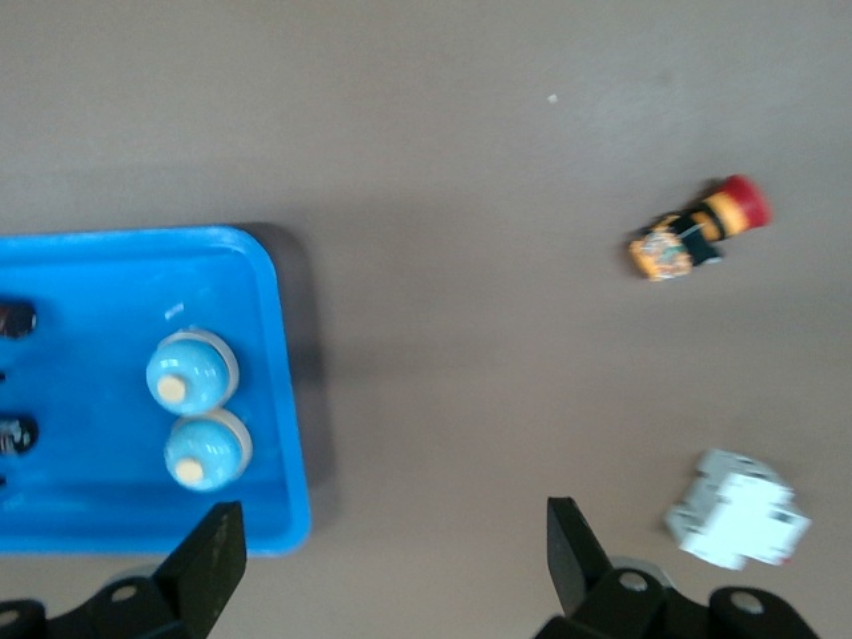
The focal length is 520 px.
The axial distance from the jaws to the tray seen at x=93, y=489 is 10.7in.
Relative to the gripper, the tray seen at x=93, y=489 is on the left.
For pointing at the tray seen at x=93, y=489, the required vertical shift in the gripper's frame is down.
